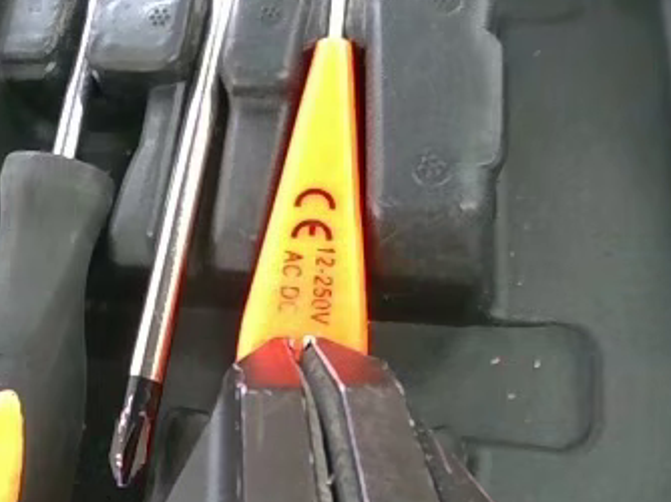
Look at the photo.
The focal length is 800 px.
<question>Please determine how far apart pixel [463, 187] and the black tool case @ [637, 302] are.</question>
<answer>Approx. 3.4 cm.</answer>
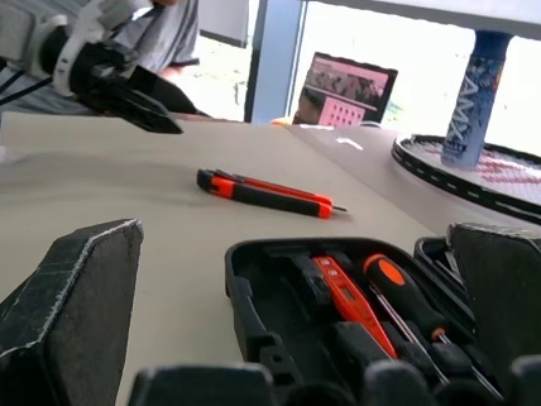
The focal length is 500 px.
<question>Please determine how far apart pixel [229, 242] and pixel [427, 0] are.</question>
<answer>Approx. 72.2 cm.</answer>
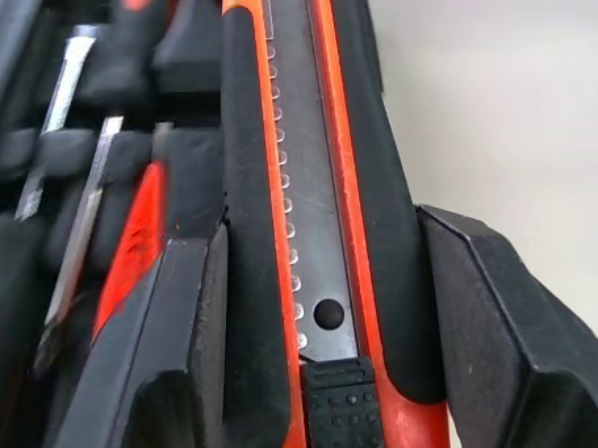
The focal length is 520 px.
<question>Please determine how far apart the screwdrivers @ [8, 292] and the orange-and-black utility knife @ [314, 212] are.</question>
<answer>Approx. 10.8 cm.</answer>
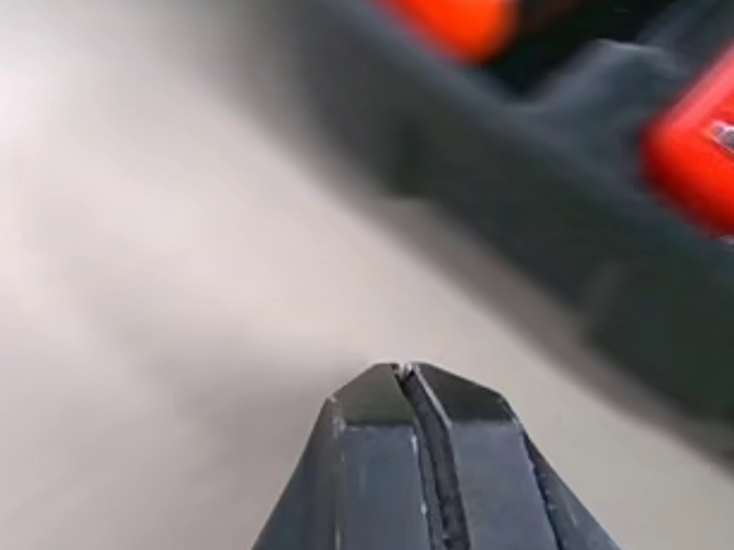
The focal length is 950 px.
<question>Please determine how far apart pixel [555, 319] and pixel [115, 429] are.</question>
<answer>Approx. 5.6 cm.</answer>
